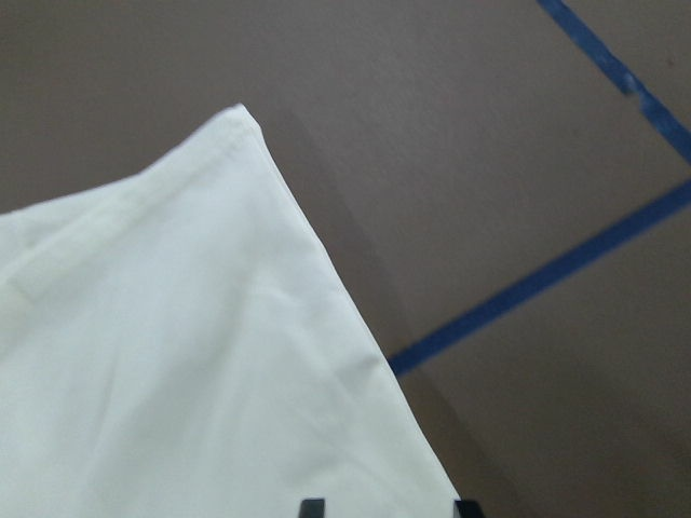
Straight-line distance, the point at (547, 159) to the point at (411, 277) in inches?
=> 3.4in
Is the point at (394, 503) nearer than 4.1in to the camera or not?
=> no
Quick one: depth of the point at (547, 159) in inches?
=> 9.5in
